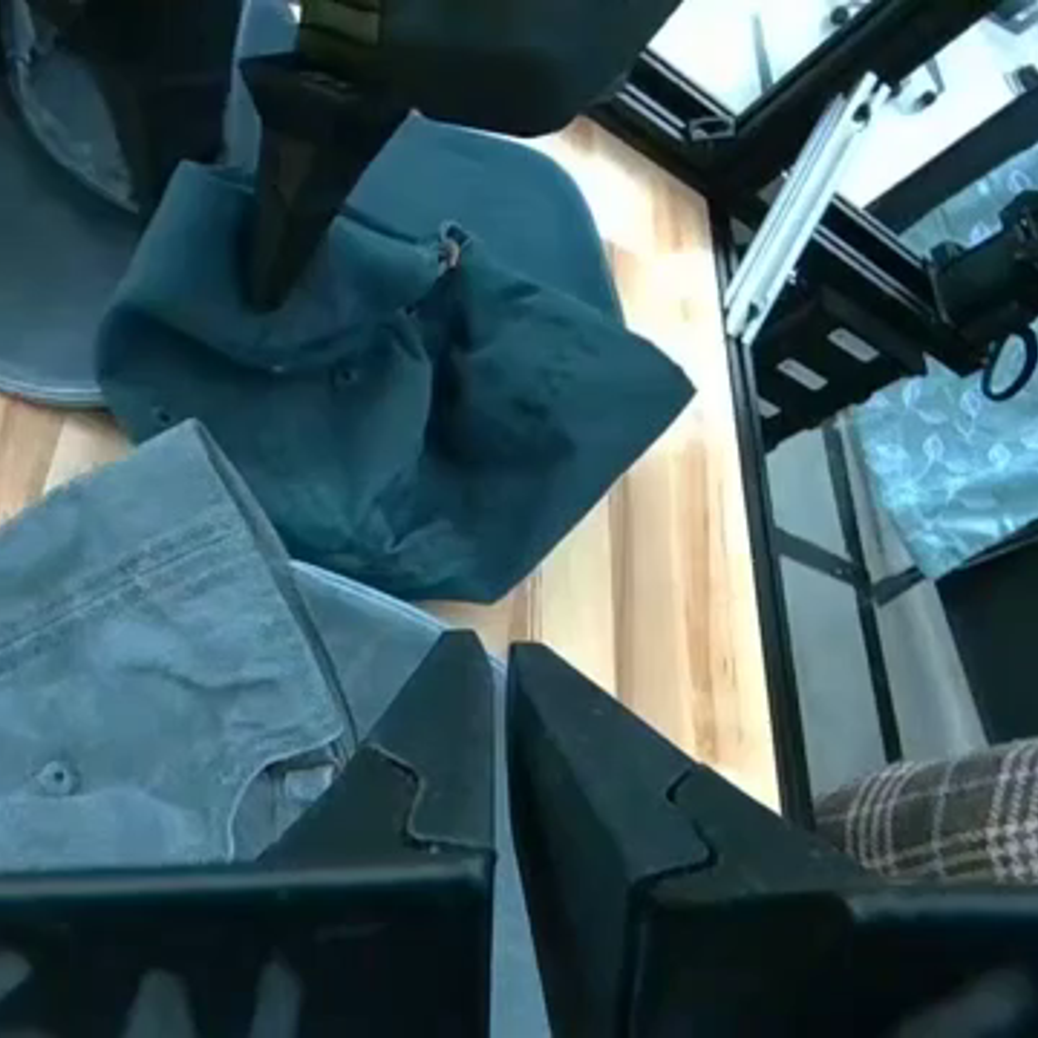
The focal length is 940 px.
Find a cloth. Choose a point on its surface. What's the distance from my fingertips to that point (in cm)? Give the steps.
Where the fingertips would meet: pixel (531, 690), depth ≈ 11.0 cm
Cloth: pixel (433, 405), depth ≈ 31.7 cm
Ahead = object depth - fingertip depth = 31.7 - 11.0 = 20.7 cm
Right of the fingertips ≈ -1.4 cm
Down from the fingertips ≈ -6.1 cm
Distance = √(ahead² + right² + down²) = √(20.7² + (-1.4)² + (-6.1)²) = 21.6 cm
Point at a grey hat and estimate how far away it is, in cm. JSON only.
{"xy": [102, 707], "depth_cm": 23.9}
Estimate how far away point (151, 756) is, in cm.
23.8
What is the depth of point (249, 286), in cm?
26.1
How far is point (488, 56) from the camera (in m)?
0.179
